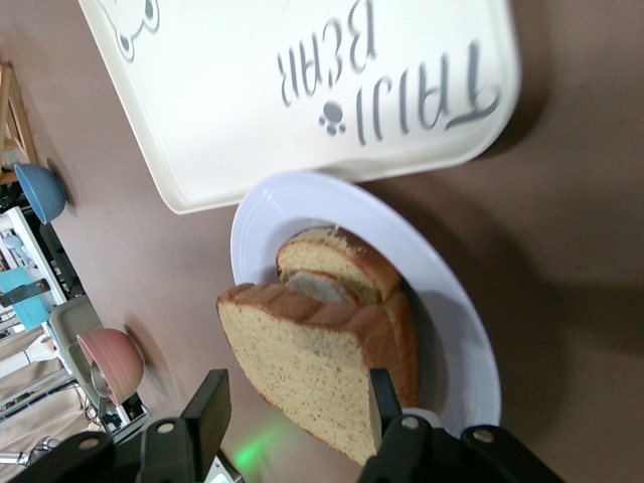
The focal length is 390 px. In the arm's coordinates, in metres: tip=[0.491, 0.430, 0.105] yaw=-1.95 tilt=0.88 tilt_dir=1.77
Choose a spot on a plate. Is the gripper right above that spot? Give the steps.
Plate: pixel (459, 387)
Spot straight below the gripper: (343, 349)
Gap right in the image ~ 0.042 m
Gap up in the image ~ -0.032 m
Image right, in the arm's axes = (cos(yaw), sin(yaw)) = (cos(-1.95), sin(-1.95)) = (-0.370, -0.929)
Image up, in the arm's axes = (-sin(yaw), cos(yaw)) = (0.929, -0.370)
Move = gap right * image right + gap up * image up = 0.042 * (-0.370, -0.929) + (-0.032) * (0.929, -0.370) = (-0.045, -0.027) m
Goal = tip + move = (0.491, 0.430) + (-0.045, -0.027) = (0.446, 0.403) m
Length of the move = sqrt((-0.045)**2 + (-0.027)**2) = 0.052 m
Lined up (within 0.02 m)? 0.052 >= 0.02, so no
